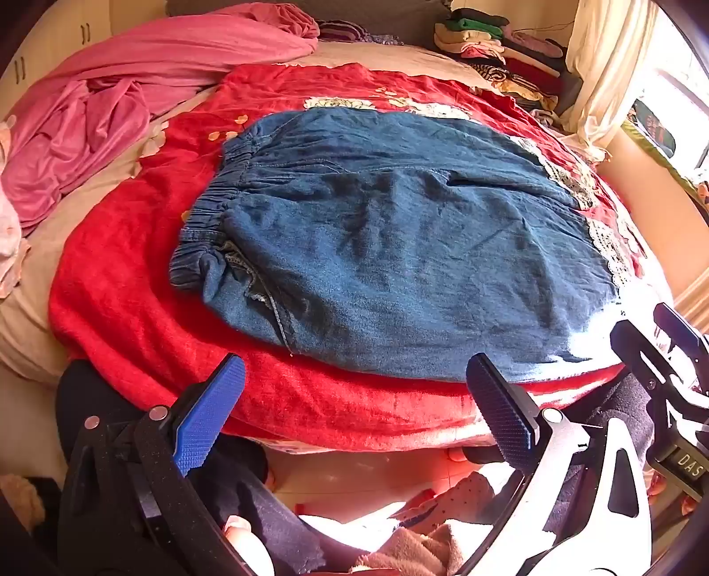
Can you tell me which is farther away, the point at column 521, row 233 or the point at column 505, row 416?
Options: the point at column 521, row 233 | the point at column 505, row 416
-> the point at column 521, row 233
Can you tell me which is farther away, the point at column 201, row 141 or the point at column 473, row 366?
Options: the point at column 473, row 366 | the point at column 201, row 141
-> the point at column 201, row 141
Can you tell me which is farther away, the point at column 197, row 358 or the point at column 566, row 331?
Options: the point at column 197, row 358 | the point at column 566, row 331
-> the point at column 566, row 331
